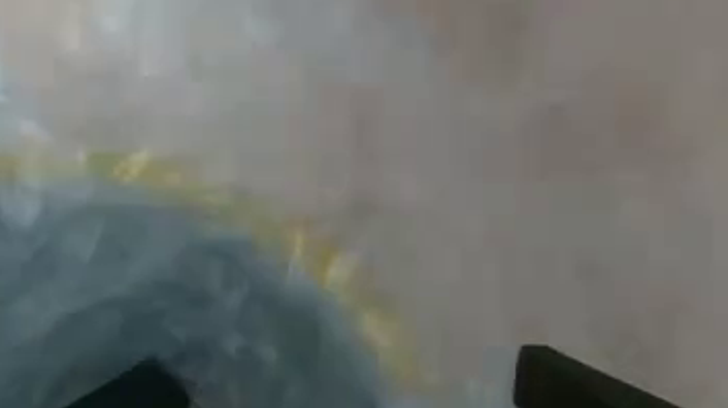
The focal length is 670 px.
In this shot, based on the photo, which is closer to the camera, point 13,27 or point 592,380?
point 592,380

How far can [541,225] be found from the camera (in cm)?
17.6

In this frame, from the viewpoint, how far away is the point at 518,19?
0.186 metres

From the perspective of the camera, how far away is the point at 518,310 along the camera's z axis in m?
0.172

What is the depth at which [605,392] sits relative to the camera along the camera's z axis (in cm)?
8.9

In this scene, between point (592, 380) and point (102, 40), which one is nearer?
point (592, 380)

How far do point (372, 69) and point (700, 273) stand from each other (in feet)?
0.316

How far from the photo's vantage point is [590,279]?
173 millimetres

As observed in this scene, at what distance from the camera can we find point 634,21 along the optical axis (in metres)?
0.184

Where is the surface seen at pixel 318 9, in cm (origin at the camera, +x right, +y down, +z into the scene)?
(-1.3, -5.3, 18.9)

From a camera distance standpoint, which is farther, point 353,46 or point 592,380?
point 353,46

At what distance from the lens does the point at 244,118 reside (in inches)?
7.24

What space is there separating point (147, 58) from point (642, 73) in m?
0.131

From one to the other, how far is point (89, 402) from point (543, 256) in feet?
0.408

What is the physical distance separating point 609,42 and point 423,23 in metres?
0.047

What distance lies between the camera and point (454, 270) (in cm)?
17.5

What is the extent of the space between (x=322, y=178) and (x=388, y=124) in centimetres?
2.2

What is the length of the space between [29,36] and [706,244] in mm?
190

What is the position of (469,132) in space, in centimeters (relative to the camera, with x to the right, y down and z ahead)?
(2.7, -1.8, 18.1)

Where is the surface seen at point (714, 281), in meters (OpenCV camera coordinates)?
(0.084, 0.019, 0.172)

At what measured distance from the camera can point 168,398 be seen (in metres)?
0.087
